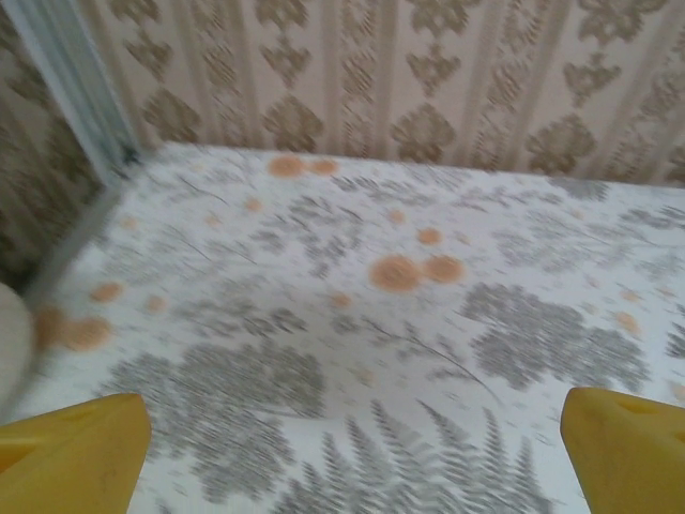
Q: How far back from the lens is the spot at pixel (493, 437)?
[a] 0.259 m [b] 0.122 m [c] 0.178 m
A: a
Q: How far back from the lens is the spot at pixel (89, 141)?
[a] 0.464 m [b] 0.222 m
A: a
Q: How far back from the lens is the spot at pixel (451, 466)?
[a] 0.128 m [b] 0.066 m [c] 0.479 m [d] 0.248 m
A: d
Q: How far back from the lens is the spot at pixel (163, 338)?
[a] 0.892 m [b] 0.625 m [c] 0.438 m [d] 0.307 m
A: d
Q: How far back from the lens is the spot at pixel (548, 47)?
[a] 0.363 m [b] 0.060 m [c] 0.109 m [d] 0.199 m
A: a
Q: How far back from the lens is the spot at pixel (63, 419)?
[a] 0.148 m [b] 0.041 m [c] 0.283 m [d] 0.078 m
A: d
